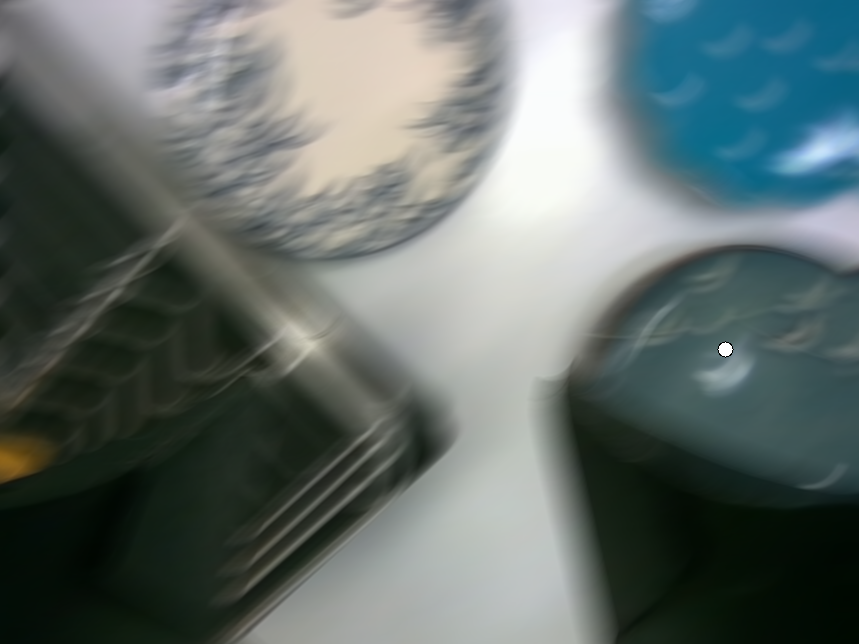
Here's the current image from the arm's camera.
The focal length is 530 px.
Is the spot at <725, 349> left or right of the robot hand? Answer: right
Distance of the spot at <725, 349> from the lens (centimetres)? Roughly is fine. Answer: 35 centimetres
